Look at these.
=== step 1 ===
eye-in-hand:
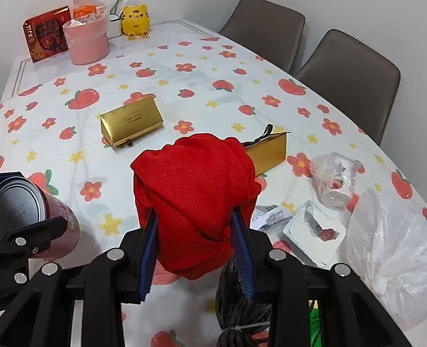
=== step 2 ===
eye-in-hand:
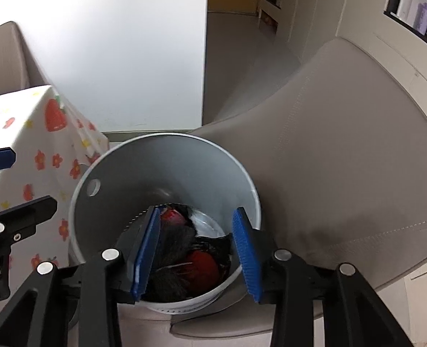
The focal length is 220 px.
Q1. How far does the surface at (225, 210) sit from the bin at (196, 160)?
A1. The distance is about 11.7 centimeters.

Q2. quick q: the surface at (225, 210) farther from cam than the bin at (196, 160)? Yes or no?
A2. Yes

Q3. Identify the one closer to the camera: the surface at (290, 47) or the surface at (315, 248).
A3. Going with the surface at (315, 248).

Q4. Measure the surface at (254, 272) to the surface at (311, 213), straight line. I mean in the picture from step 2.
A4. Roughly 28.2 centimeters in a straight line.

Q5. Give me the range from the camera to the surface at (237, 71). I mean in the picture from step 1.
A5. Roughly 53.4 centimeters from the viewpoint.

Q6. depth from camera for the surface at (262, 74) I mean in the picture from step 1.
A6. The camera is 54.5 centimeters from the surface at (262, 74).

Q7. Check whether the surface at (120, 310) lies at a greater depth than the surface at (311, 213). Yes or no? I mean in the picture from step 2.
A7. Yes

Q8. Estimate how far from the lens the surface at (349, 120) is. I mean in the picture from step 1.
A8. 47.1 centimeters from the camera.

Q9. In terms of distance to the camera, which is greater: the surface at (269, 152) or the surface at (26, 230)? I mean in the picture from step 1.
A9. I think the surface at (269, 152).

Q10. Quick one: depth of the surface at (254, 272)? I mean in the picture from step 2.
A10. That's 8.0 centimeters.

